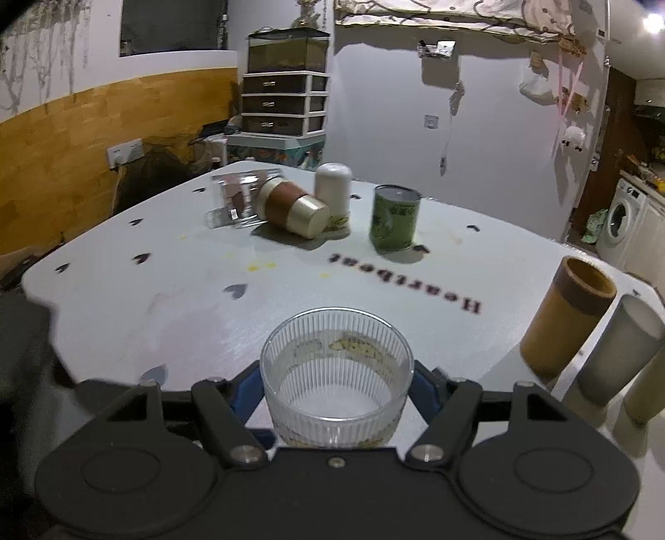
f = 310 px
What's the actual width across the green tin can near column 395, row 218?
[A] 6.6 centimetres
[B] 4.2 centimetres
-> A
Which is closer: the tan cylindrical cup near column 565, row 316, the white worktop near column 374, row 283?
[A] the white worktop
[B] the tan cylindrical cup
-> B
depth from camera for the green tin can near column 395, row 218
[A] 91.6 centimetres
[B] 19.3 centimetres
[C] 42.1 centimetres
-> C
